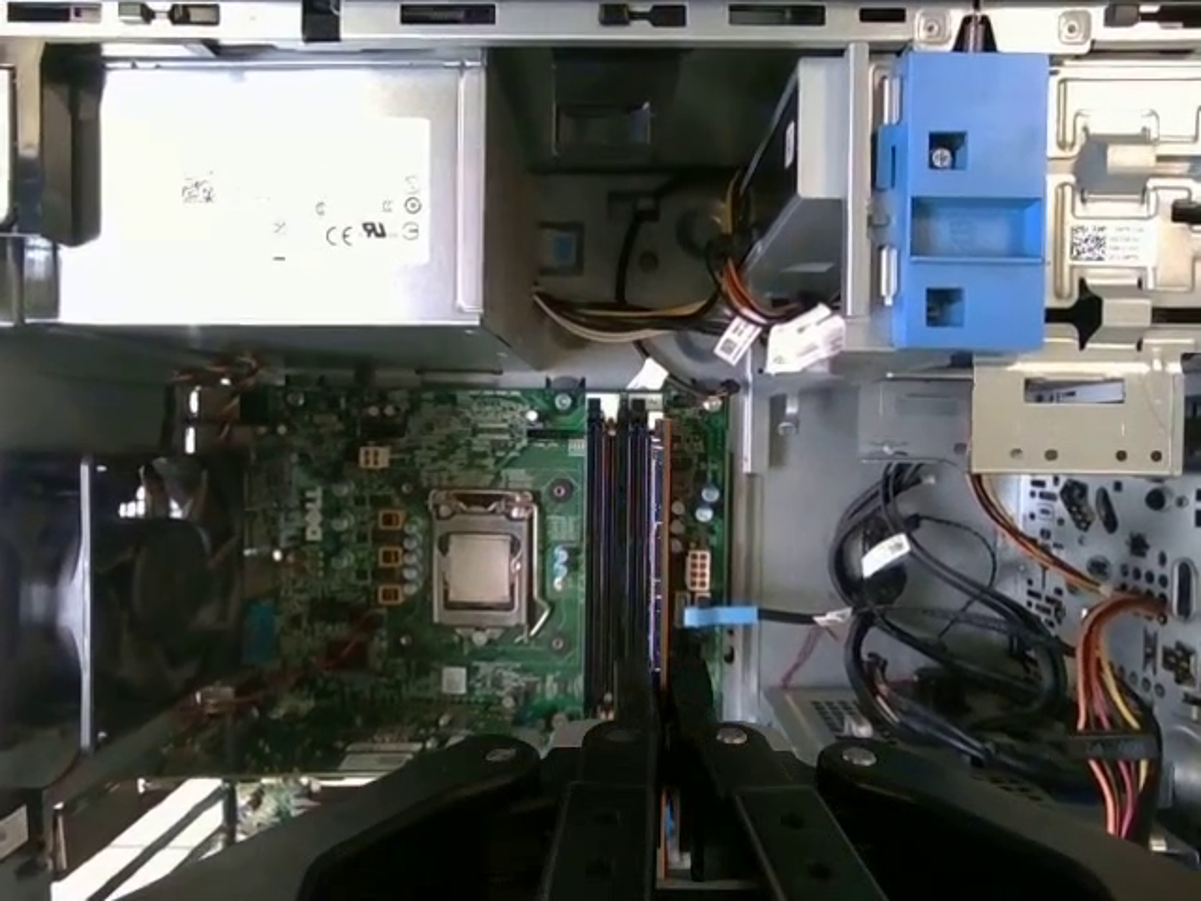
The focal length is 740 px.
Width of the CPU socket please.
around 0.050 m
